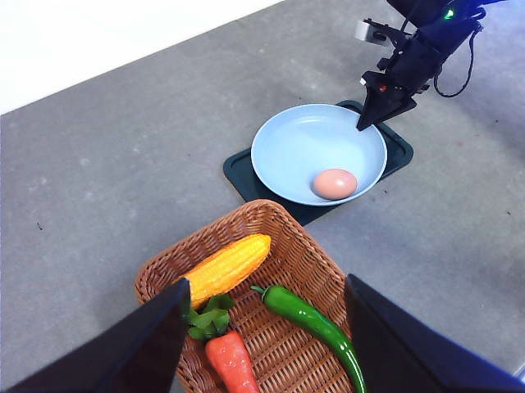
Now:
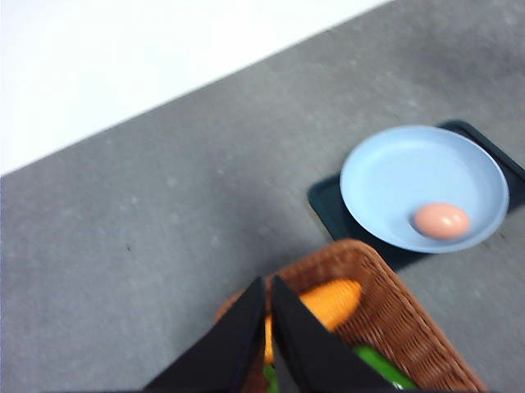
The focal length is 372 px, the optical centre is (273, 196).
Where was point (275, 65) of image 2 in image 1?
[187, 51]
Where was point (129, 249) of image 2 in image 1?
[41, 228]
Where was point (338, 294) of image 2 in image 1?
[251, 246]
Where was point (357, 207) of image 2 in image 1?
[266, 173]
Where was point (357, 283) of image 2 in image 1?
[267, 236]
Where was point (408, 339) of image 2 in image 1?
[310, 276]
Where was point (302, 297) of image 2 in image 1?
[218, 251]
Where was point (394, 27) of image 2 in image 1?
[296, 20]
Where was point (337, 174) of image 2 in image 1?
[249, 147]
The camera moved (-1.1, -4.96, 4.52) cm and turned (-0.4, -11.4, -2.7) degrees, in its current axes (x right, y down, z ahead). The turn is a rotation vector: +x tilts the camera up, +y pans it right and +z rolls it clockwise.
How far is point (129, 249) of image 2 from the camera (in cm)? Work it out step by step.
In image 1: (41, 228)
Lens distortion: small
Without the rotation = (41, 228) rotated by (0.4, 11.4, 2.7) degrees = (133, 214)
Parallax in y = 214 − 249 = -35 px
Pixels from centre = 214 − 196 = 18 px
Depth = (focal length × move down − pixels from centre × move ahead) ÷ parallax = (372 × (-4.96) − 18 × 4.52) ÷ (-35) = (-1845.12 − 81.36) ÷ (-35) = -1926.48 ÷ (-35) = 55.0 cm
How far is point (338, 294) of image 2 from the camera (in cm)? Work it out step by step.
In image 1: (251, 246)
Lens distortion: small
Without the rotation = (251, 246) rotated by (0.4, 11.4, 2.7) degrees = (323, 244)
Parallax in y = 244 − 294 = -50 px
Pixels from centre = 244 − 196 = 48 px
Depth = (focal length × move down − pixels from centre × move ahead) ÷ parallax = (372 × (-4.96) − 48 × 4.52) ÷ (-50) = (-1845.12 − 216.96) ÷ (-50) = -2062.08 ÷ (-50) = 41.2 cm
